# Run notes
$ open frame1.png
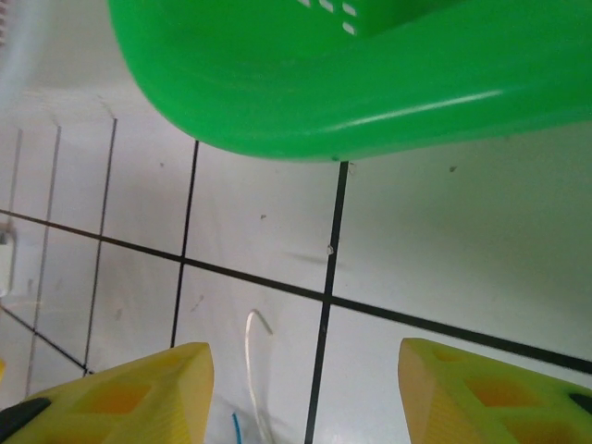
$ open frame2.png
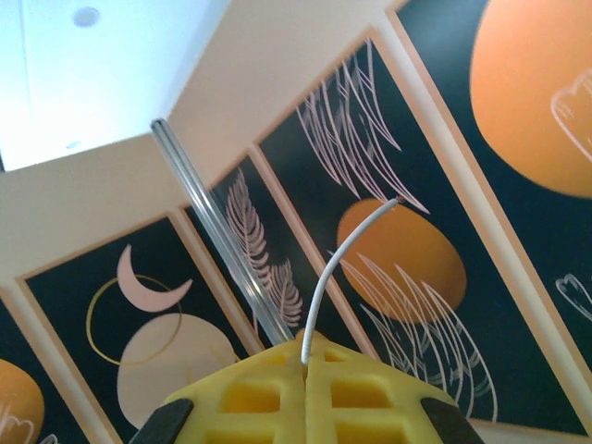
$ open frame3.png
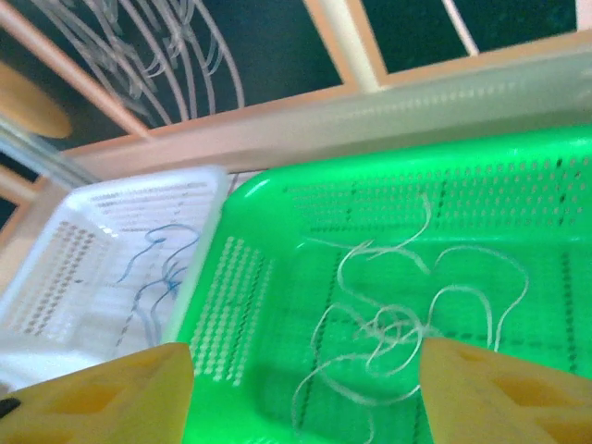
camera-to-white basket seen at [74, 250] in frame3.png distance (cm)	56.1
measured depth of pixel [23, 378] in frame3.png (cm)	39.1
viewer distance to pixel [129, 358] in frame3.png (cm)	8.0
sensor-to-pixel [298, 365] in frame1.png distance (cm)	16.3
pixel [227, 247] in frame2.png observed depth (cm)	90.7
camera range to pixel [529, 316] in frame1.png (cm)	11.4
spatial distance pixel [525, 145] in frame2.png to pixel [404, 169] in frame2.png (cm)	15.2
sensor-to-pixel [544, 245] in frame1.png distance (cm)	11.3
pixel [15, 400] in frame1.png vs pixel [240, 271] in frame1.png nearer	pixel [240, 271] in frame1.png
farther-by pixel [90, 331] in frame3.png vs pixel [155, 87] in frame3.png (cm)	9.6
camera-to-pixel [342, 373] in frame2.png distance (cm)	7.2
